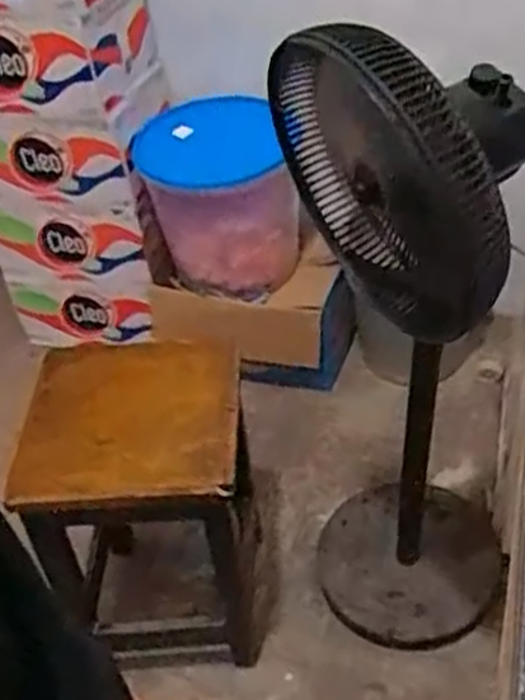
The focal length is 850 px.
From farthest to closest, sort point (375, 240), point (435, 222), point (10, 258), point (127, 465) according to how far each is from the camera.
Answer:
point (10, 258), point (127, 465), point (375, 240), point (435, 222)

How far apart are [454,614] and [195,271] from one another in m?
0.839

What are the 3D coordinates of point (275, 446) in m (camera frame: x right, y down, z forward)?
(0.027, 0.199, 1.771)

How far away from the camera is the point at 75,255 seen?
178.0 cm

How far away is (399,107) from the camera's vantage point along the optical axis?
691 mm

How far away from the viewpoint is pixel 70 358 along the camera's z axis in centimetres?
135.1

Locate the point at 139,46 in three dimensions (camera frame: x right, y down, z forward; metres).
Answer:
(-0.228, -0.564, 1.564)

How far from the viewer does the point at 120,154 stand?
161.9cm

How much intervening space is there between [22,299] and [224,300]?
0.486m

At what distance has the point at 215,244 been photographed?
5.778 feet

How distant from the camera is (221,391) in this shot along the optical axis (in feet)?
4.030

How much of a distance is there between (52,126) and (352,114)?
0.947 metres

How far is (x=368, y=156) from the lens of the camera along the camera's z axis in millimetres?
806

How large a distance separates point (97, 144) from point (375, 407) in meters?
0.767

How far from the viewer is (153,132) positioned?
162.0 cm

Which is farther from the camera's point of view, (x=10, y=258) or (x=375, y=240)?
(x=10, y=258)

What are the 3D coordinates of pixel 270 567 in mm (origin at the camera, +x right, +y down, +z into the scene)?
(15, 390, 1547)

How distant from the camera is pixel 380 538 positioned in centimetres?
156.2

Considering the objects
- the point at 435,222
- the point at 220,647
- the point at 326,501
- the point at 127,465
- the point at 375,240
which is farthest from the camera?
the point at 326,501

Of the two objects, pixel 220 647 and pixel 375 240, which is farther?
pixel 220 647

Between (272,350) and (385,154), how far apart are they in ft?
3.341

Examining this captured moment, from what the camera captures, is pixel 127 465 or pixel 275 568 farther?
pixel 275 568

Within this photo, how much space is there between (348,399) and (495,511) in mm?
422
